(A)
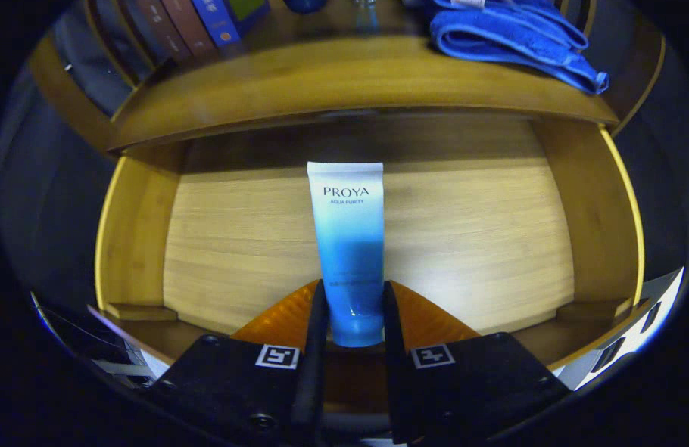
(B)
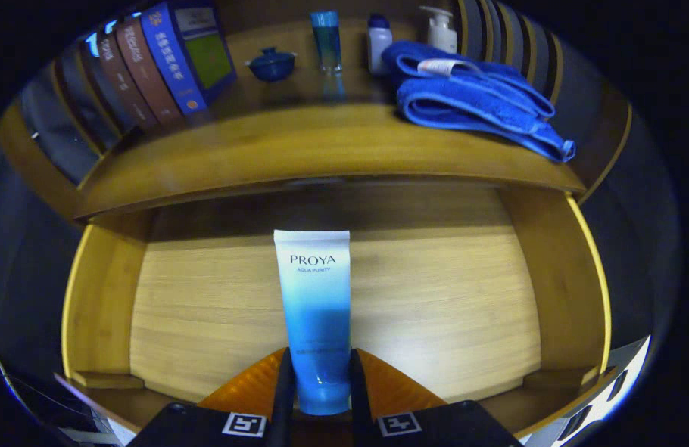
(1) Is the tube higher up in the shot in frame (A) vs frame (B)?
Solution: yes
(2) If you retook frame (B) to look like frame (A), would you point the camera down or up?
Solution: down
